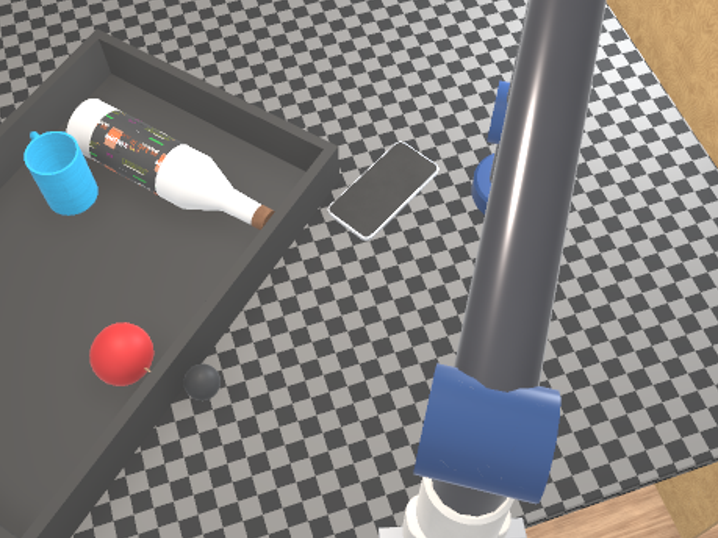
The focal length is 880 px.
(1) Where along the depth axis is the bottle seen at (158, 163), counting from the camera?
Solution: Approximately 1107 millimeters.
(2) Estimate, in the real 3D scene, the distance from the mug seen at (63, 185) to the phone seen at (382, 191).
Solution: Approximately 410 millimeters.
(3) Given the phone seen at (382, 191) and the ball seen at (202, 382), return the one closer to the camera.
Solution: The ball.
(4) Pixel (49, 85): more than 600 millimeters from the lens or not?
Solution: Yes.
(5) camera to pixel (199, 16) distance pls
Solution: Approximately 1335 millimeters.
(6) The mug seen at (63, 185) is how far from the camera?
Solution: Approximately 1099 millimeters.
